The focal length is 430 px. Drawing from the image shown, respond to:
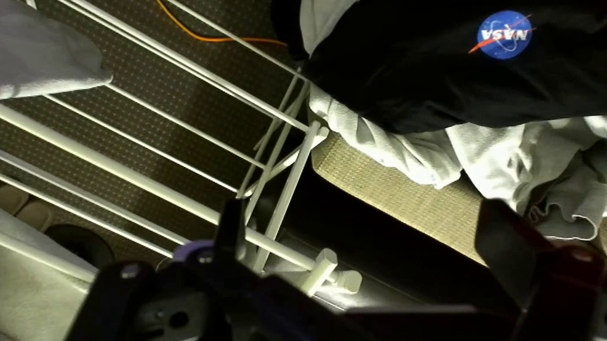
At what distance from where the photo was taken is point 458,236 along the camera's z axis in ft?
2.559

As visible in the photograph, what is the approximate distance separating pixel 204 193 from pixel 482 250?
1.385 metres

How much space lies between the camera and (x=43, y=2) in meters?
1.202

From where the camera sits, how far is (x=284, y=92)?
4.385ft

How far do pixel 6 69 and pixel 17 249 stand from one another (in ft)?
0.911

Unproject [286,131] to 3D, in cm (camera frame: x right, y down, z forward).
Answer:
(-3.7, -8.3, 92.1)

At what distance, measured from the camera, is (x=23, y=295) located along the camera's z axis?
38.5 cm

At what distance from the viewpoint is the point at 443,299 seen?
894 mm

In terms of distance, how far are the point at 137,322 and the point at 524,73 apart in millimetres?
586

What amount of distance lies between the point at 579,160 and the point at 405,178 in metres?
0.250

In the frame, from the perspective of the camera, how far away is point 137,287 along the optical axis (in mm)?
100

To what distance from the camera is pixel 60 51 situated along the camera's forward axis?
2.060 ft

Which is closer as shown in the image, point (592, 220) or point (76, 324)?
point (76, 324)

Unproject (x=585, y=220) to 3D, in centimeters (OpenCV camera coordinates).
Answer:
(38.3, 6.8, 60.6)

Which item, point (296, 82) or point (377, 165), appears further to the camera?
point (296, 82)

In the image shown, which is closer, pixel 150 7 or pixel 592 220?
pixel 592 220

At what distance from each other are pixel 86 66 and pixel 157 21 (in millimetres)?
607

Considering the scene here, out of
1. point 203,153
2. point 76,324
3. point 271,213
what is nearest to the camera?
point 76,324

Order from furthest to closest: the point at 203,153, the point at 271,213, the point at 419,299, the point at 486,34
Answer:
the point at 203,153
the point at 419,299
the point at 271,213
the point at 486,34

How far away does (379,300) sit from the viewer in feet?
2.791

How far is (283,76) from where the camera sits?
4.315 ft

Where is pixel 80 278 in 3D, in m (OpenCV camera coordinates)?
(-0.191, 0.092, 0.357)

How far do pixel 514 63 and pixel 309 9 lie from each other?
314mm
